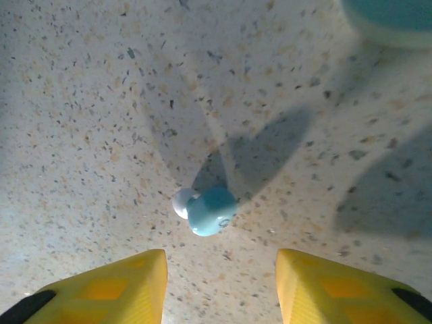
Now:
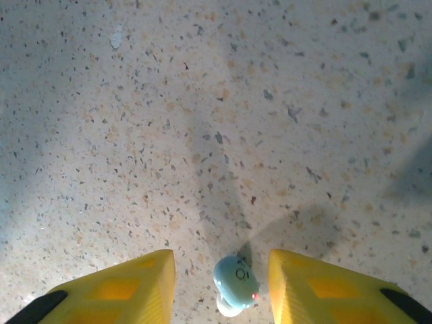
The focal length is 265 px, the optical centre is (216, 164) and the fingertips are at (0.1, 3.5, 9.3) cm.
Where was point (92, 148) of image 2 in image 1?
[36, 107]
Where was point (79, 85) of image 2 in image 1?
[13, 49]
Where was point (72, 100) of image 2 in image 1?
[10, 66]
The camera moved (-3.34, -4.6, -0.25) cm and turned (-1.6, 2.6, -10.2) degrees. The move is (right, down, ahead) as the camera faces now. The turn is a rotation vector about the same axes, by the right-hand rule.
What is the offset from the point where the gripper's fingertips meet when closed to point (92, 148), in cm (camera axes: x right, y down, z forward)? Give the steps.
Same point in image 1: (36, 107)
Lens distortion: small
Corrected for the turn = (36, 107) rotated by (1.6, -2.6, 10.2) degrees = (31, 64)
Parallax in y = 64 - 148 = -84 px
Pixels from centre = 64 - 164 = -100 px
Depth = (focal length · move down - pixels from centre · move ahead) / parallax = (265 · (-4.6) - (-100) · (-0.25)) / (-84) = (-1219 - 25) / (-84) = -1244 / (-84) = 14.8 cm
Right of the camera = (x - centre x) · depth / focal length = (92 - 216) · 14.8 / 265 = -6.9 cm
Down from the camera = (y - centre y) · depth / focal length = (148 - 164) · 14.8 / 265 = -0.9 cm
From the fingertips = (right, down, depth) - fingertips = (-6.9, -0.9, 14.8) - (0.1, 3.5, 9.3) = (-7.0, -4.4, 5.5) cm
Would closing now pinch that exact spot? no
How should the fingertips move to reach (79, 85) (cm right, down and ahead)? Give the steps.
Same point in image 1: (13, 49)
Lens distortion: small
Corrected for the turn = (13, 49) rotated by (1.6, -2.6, 10.2) degrees = (16, -1)
Parallax in y = -1 - 85 = -86 px
Pixels from centre = -1 - 164 = -165 px
Depth = (focal length · move down - pixels from centre · move ahead) / parallax = (265 · (-4.6) - (-165) · (-0.25)) / (-86) = (-1219 - 41.25) / (-86) = -1260.25 / (-86) = 14.7 cm
Right of the camera = (x - centre x) · depth / focal length = (79 - 216) · 14.7 / 265 = -7.6 cm
Down from the camera = (y - centre y) · depth / focal length = (85 - 164) · 14.7 / 265 = -4.4 cm
From the fingertips = (right, down, depth) - fingertips = (-7.6, -4.4, 14.7) - (0.1, 3.5, 9.3) = (-7.7, -7.9, 5.4) cm
Would closing now pinch that exact spot? no
